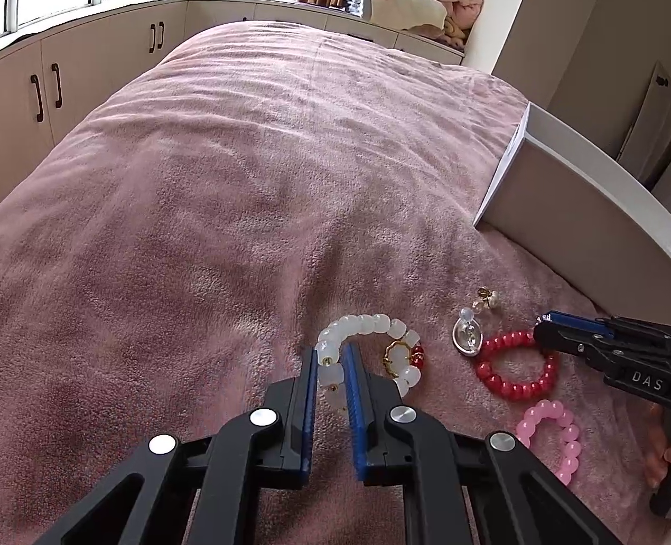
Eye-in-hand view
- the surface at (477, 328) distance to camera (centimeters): 18.5
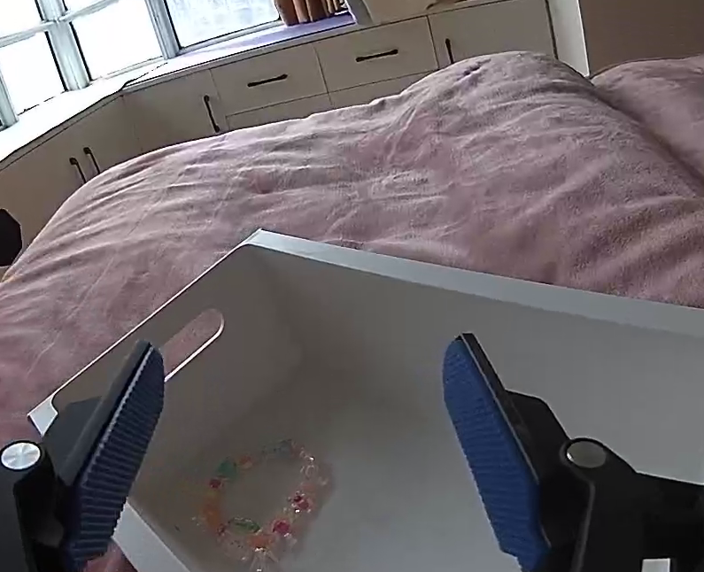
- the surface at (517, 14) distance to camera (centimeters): 141.9
